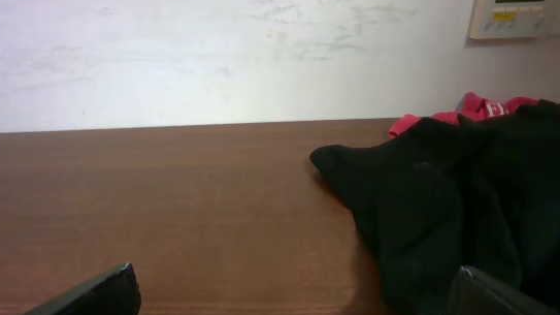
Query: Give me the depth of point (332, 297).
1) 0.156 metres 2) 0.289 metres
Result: 2
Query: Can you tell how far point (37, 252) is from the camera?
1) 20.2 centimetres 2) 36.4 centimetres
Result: 2
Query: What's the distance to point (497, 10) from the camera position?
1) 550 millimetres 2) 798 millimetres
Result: 1
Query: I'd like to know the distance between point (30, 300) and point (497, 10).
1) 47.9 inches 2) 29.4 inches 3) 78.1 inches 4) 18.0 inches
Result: 2
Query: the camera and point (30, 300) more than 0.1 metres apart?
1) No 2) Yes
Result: 2
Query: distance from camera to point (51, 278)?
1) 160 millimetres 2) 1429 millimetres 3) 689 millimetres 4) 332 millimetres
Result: 4
